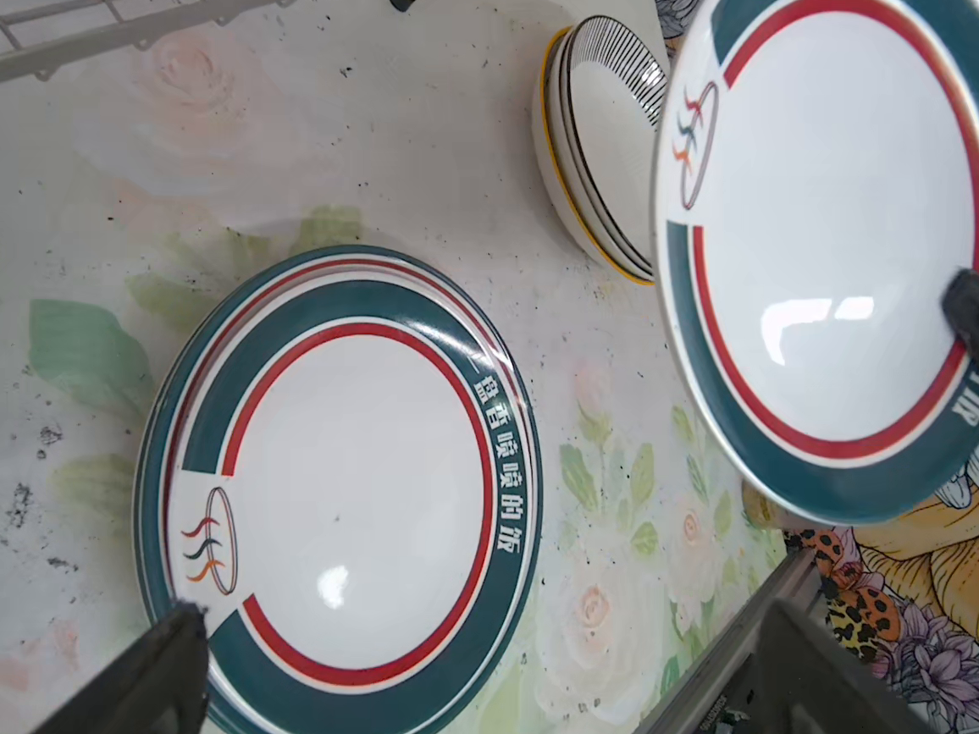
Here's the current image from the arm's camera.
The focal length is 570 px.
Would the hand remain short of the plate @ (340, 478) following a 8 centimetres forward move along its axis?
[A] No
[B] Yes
[B] Yes
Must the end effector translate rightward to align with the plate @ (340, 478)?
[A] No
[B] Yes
[A] No
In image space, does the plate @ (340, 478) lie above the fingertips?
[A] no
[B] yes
[B] yes
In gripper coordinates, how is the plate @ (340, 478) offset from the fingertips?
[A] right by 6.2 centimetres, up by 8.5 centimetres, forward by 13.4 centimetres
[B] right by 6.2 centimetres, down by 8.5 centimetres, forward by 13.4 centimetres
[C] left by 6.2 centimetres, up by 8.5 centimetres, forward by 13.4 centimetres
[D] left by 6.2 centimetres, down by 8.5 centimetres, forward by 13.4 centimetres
[D] left by 6.2 centimetres, down by 8.5 centimetres, forward by 13.4 centimetres
